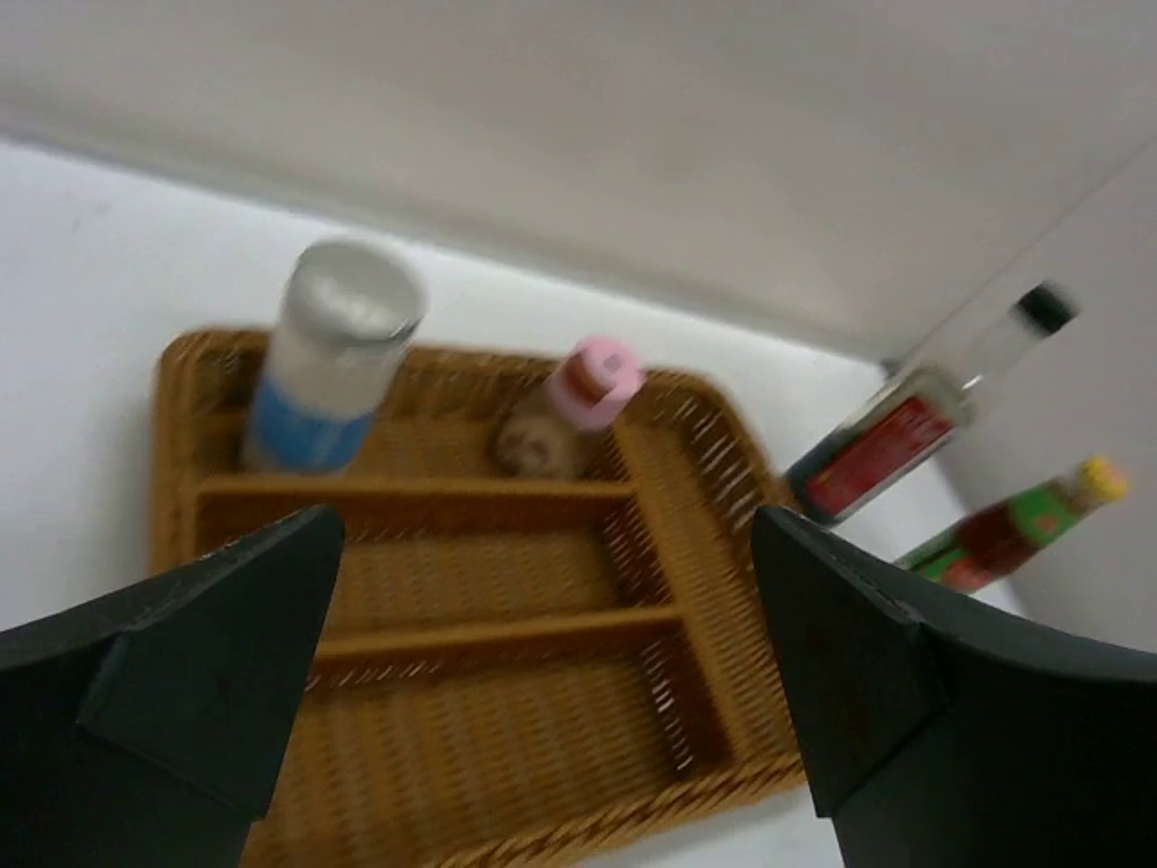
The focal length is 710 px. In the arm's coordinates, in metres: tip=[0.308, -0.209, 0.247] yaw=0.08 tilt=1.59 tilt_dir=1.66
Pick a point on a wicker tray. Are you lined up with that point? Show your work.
Wicker tray: pixel (543, 742)
Where the gripper would land, going straight down: (319, 796)
Error right in the image ≈ 0.108 m
Error up in the image ≈ 0.038 m
Image right, in the arm's axes = (cos(yaw), sin(yaw)) = (cos(0.08), sin(0.08)) = (0.997, 0.080)
Image up, in the arm's axes = (-sin(yaw), cos(yaw)) = (-0.080, 0.997)
Move = error right * image right + error up * image up = 0.108 * (0.997, 0.080) + 0.038 * (-0.080, 0.997) = (0.105, 0.047) m
Target = tip + move = (0.308, -0.209) + (0.105, 0.047) = (0.413, -0.162) m
Distance to move = sqrt(0.105^2 + 0.047^2) = 0.115 m
Lined up (within 0.02 m)? 0.115 >= 0.02, so no
